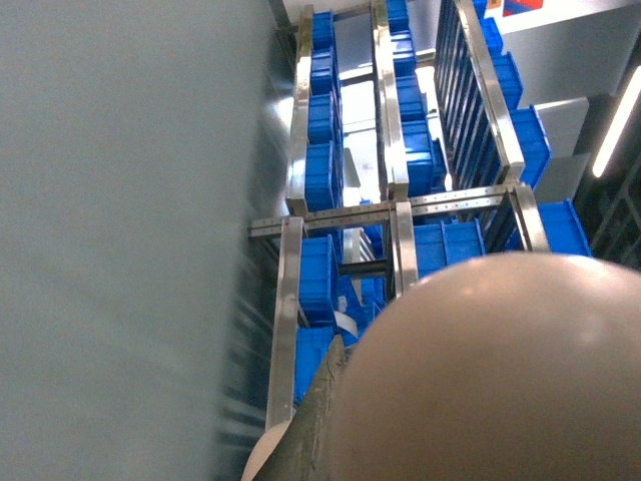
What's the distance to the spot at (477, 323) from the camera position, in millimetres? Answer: It's about 63 mm away.
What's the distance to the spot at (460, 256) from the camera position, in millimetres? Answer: It's about 1778 mm away.
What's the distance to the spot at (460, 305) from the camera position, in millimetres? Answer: It's about 67 mm away.
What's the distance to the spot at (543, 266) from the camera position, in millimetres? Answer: It's about 68 mm away.
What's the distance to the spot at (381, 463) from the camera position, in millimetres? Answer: It's about 60 mm away.
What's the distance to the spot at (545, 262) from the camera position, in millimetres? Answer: It's about 69 mm away.
